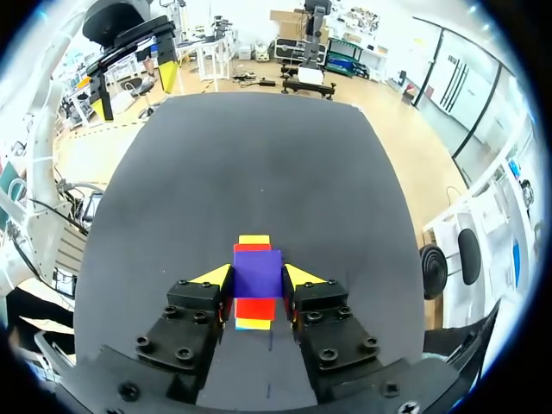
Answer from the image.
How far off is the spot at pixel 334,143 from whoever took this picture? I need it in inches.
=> 15.3 in
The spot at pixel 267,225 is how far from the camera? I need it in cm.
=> 28.1 cm
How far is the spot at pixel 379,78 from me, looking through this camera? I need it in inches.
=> 112.6 in
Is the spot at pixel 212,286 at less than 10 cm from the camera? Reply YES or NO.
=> YES
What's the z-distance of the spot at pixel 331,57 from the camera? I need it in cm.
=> 255.4 cm
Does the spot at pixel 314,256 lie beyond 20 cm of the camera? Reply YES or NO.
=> YES
